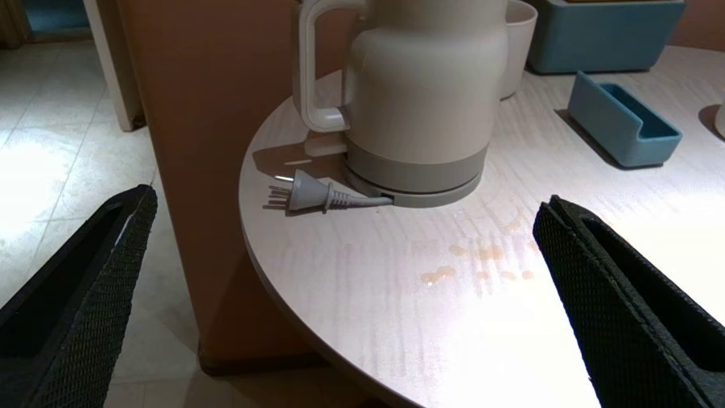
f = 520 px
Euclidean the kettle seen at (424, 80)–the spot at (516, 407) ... 247 mm.
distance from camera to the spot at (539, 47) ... 725 mm.
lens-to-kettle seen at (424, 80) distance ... 427 mm.
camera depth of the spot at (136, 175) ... 1747 mm.
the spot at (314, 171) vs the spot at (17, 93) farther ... The spot at (17, 93).
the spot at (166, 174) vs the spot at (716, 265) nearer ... The spot at (716, 265).
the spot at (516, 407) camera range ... 341 mm.
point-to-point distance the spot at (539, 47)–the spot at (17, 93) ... 2258 mm.
